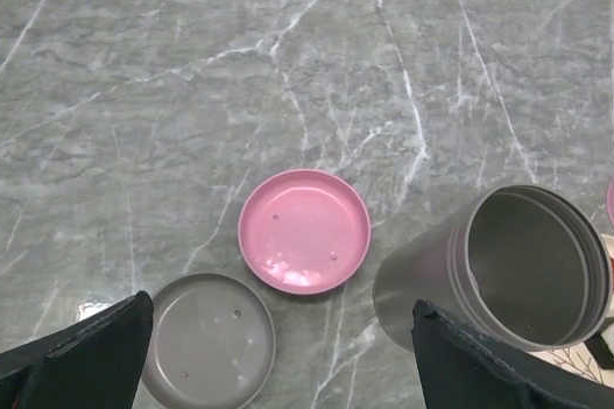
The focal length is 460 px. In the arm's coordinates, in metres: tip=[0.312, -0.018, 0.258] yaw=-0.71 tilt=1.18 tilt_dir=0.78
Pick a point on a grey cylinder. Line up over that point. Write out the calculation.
Grey cylinder: at (519, 265)
Spot straight below the gripper: (233, 355)
Error right in the picture ≈ 0.216 m
Error up in the picture ≈ 0.071 m
Picture right, in the arm's axes = (cos(yaw), sin(yaw)) = (cos(-0.71), sin(-0.71)) = (0.758, -0.652)
Picture up, in the arm's axes = (-sin(yaw), cos(yaw)) = (0.652, 0.758)
Move = error right × picture right + error up × picture up = 0.216 × (0.758, -0.652) + 0.071 × (0.652, 0.758) = (0.210, -0.087) m
Goal = tip + move = (0.312, -0.018) + (0.210, -0.087) = (0.522, -0.105) m
Distance to move = √(0.210² + (-0.087)²) = 0.227 m
Lined up before moving (within 0.02 m)? 0.227 ≥ 0.02, so no
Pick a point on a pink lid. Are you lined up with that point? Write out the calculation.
Pink lid: at (304, 221)
Spot straight below the gripper: (233, 355)
Error right in the picture ≈ 0.056 m
Error up in the picture ≈ 0.119 m
Picture right, in the arm's axes = (cos(yaw), sin(yaw)) = (cos(-0.71), sin(-0.71)) = (0.758, -0.652)
Picture up, in the arm's axes = (-sin(yaw), cos(yaw)) = (0.652, 0.758)
Move = error right × picture right + error up × picture up = 0.056 × (0.758, -0.652) + 0.119 × (0.652, 0.758) = (0.120, 0.054) m
Goal = tip + move = (0.312, -0.018) + (0.120, 0.054) = (0.432, 0.036) m
Distance to move = √(0.120² + 0.054²) = 0.132 m
Lined up (within 0.02 m)? 0.132 ≥ 0.02, so no
